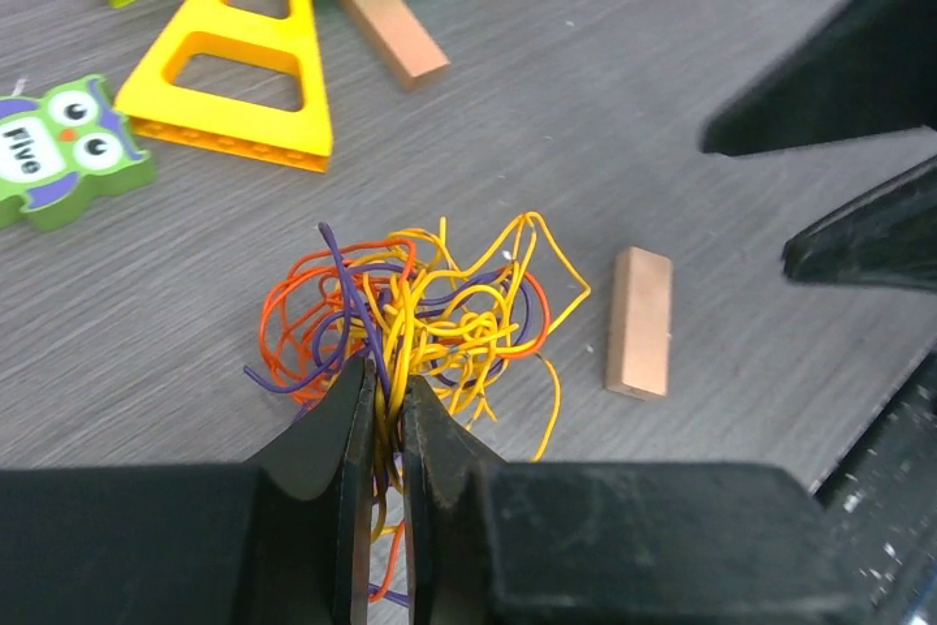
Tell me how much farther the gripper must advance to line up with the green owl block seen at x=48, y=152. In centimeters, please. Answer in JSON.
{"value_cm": 11.4}
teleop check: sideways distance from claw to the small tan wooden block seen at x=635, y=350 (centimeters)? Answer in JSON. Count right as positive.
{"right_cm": 11.7}
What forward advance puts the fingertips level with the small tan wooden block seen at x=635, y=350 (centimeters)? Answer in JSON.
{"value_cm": 7.8}
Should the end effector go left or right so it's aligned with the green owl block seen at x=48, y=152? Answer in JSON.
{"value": "left"}
